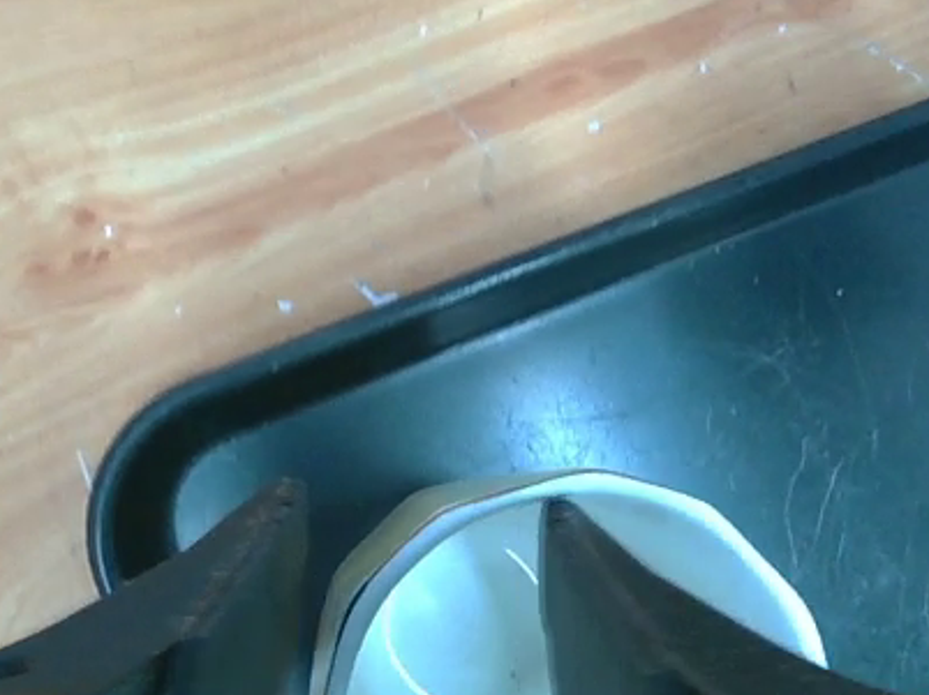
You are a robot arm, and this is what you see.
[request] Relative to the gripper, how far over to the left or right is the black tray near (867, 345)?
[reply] Maybe 5.2 in to the right.
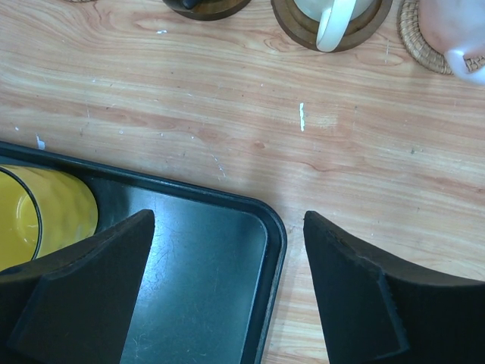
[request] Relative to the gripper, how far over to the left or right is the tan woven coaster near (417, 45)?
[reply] Maybe 6.6 in to the right.
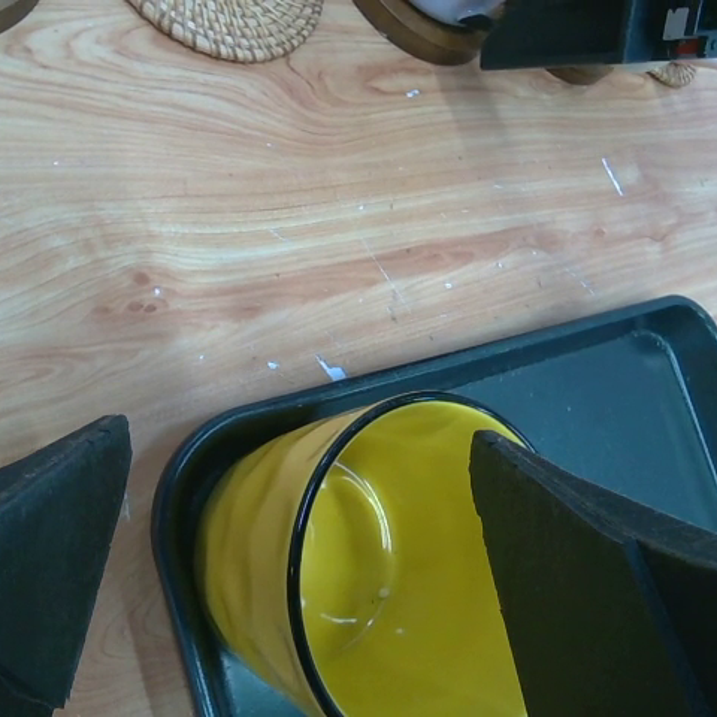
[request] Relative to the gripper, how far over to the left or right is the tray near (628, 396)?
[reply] Maybe 7.1 in to the right.
